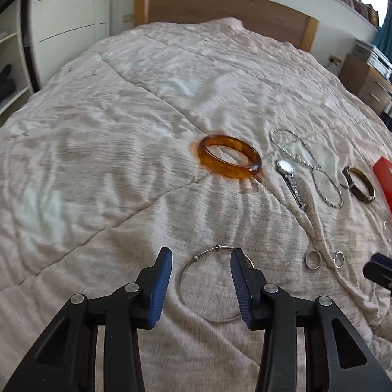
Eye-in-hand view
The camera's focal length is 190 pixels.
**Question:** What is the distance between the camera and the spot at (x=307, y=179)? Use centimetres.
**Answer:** 20.6 centimetres

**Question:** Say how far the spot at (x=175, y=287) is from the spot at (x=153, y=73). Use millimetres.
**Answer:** 434 millimetres

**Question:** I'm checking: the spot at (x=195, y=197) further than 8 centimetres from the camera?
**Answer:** Yes

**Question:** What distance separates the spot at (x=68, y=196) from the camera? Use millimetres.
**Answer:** 160 millimetres

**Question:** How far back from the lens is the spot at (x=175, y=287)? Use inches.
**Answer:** 5.3 inches

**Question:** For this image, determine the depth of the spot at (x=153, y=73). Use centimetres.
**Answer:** 36.0 centimetres

